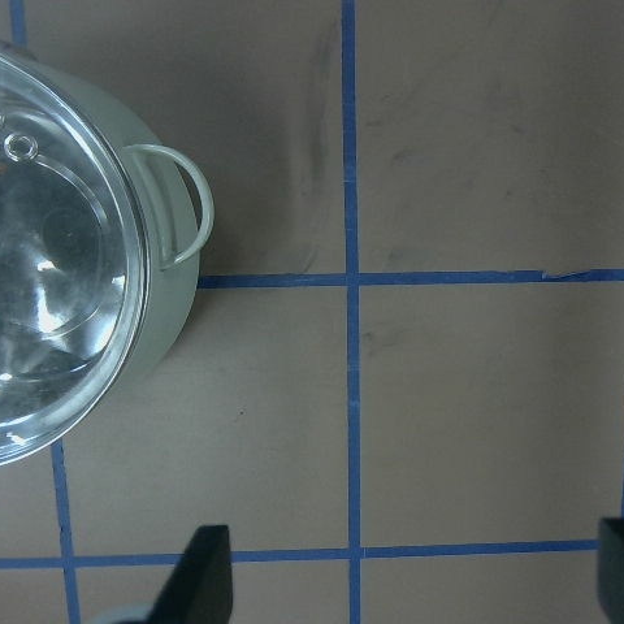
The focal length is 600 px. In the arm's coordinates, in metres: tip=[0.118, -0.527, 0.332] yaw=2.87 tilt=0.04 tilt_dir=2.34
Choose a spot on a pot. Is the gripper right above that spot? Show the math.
Pot: at (73, 234)
Going straight down, the gripper lands at: (366, 337)
Error right in the picture ~ -0.207 m
Error up in the picture ~ 0.087 m
Picture right, in the arm's axes = (cos(yaw), sin(yaw)) = (cos(2.87), sin(2.87)) = (-0.963, 0.268)
Picture up, in the arm's axes = (-sin(yaw), cos(yaw)) = (-0.268, -0.963)
Move = error right * picture right + error up * picture up = -0.207 * (-0.963, 0.268) + 0.087 * (-0.268, -0.963) = (0.176, -0.139) m
Target = tip + move = (0.118, -0.527) + (0.176, -0.139) = (0.294, -0.666) m
Distance to move = sqrt(0.176**2 + (-0.139)**2) = 0.224 m
Lined up (within 0.02 m)? 0.224 >= 0.02, so no
